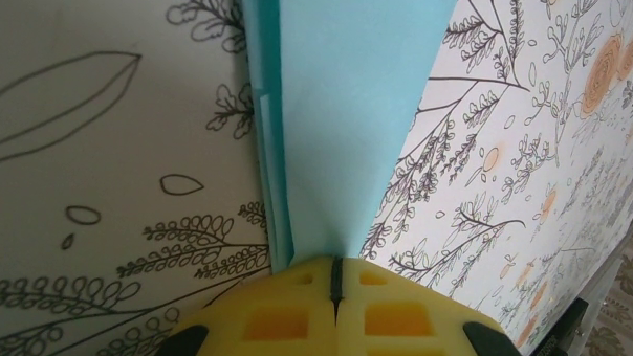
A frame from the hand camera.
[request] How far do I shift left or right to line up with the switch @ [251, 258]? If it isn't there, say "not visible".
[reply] not visible
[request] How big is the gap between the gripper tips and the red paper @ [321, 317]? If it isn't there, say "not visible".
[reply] not visible
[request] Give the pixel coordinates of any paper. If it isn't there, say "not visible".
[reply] [365, 35]
